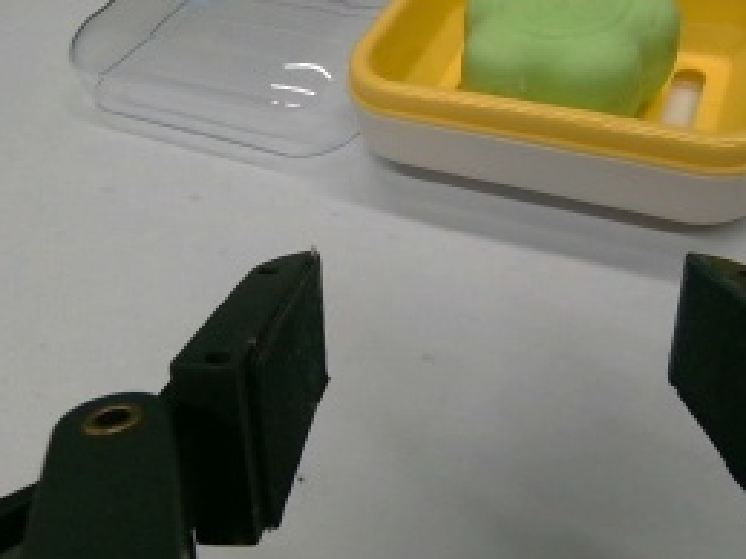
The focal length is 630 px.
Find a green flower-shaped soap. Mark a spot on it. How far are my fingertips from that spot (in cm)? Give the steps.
Where the fingertips would meet: pixel (494, 321), depth ≈ 11.2 cm
Green flower-shaped soap: pixel (571, 30), depth ≈ 17.1 cm
Ahead = object depth - fingertip depth = 17.1 - 11.2 = 5.9 cm
Right of the fingertips ≈ 2.6 cm
Down from the fingertips ≈ -7.5 cm
Total distance = sqrt(ahead^2 + right^2 + down^2) = sqrt(5.9^2 + 2.6^2 + (-7.5)^2) = 9.9 cm
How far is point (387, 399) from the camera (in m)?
0.16
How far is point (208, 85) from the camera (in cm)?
25.8
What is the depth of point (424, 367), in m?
0.17
